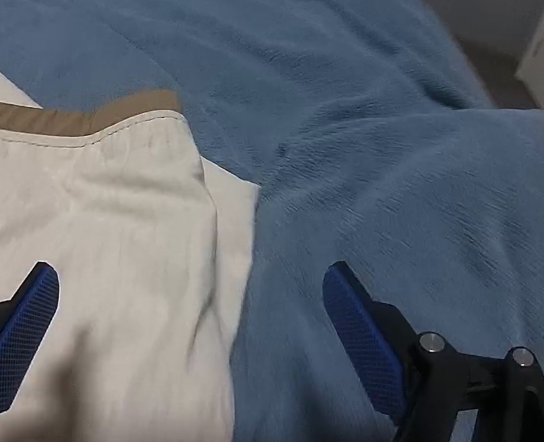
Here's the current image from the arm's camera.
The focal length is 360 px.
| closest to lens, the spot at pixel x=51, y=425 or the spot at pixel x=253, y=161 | spot at pixel x=51, y=425 |
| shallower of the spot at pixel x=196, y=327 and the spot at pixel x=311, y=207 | spot at pixel x=196, y=327 |
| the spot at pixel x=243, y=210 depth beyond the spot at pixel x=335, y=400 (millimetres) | 47 |
